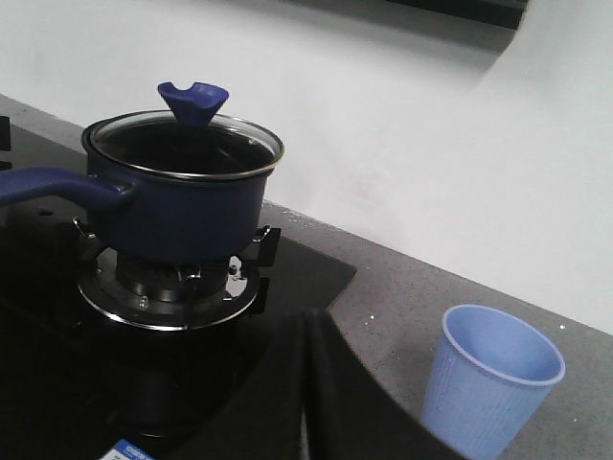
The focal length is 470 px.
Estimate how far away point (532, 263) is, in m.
0.585
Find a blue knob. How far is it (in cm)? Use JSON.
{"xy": [193, 101], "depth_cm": 40.4}
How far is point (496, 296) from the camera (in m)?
0.590
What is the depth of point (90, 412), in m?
0.329
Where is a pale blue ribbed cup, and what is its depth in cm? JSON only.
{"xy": [488, 388], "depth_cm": 29.8}
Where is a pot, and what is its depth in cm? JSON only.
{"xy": [183, 201], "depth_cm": 36.9}
